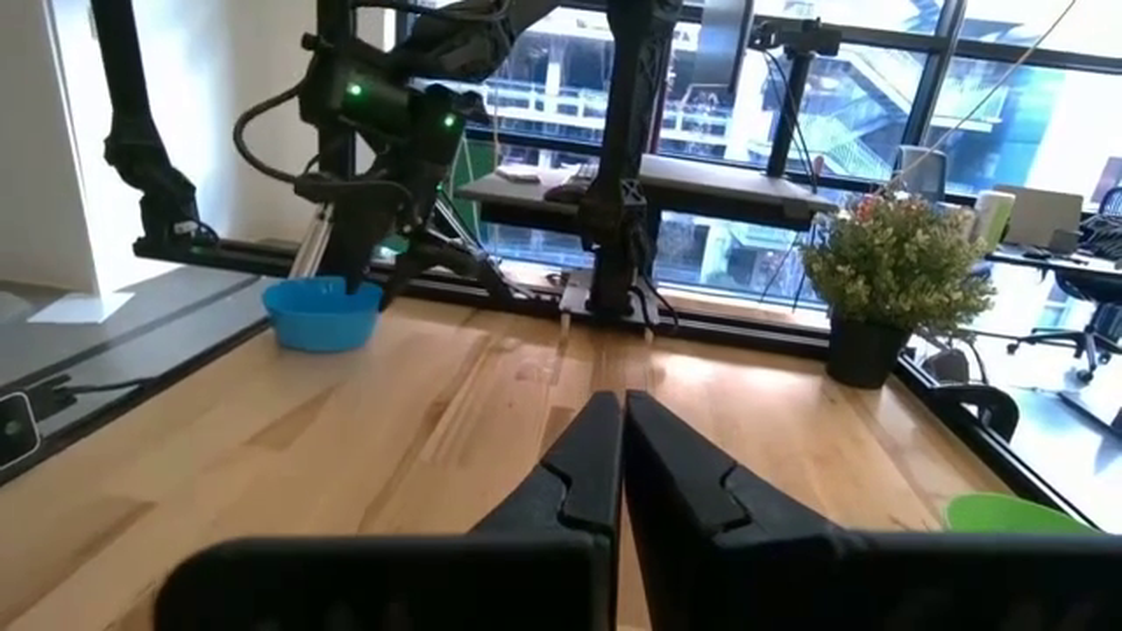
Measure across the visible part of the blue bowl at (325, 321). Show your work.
True size ~ 10.2 cm
Edges: (269, 314), (377, 314)
Size in pixels = 377 - 269 = 108 px
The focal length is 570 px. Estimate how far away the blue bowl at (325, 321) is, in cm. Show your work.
Depth = focal length * true size / size in pixels = 570 * 10.2 / 108 = 53.8 cm
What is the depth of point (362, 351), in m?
0.584
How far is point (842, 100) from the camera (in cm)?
323.5
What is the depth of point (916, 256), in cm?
56.6
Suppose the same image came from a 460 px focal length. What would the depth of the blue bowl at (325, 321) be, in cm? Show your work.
Depth = focal length * true size / size in pixels = 460 * 10.2 / 108 = 43.4 cm
